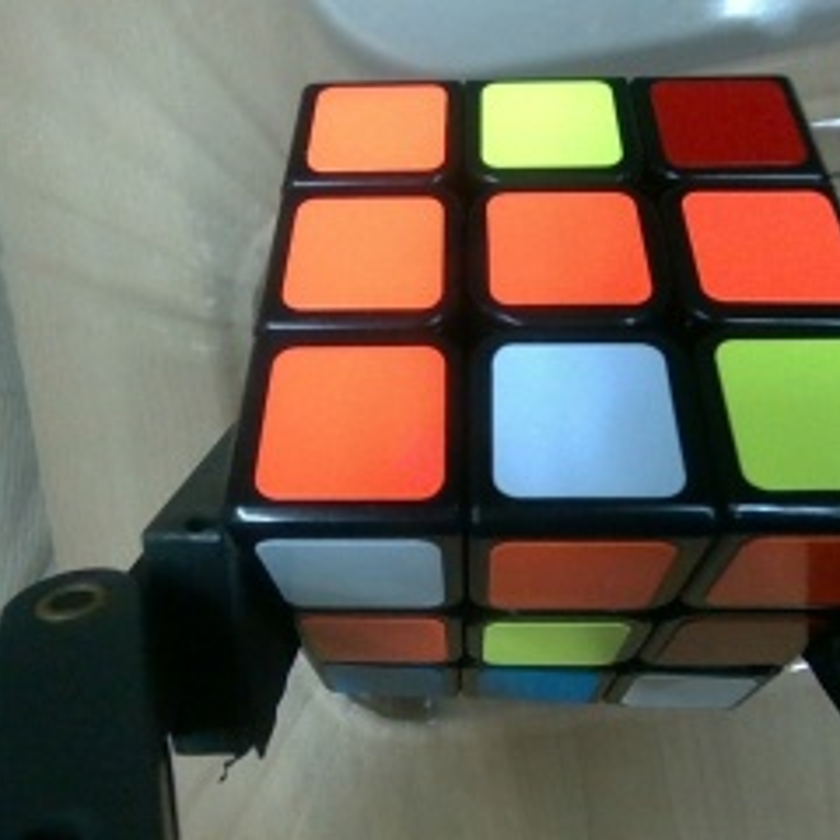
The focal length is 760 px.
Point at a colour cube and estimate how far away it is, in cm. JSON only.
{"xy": [589, 460], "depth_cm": 6.8}
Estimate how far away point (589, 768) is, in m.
0.183
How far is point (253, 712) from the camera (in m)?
0.077
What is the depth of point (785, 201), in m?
0.083
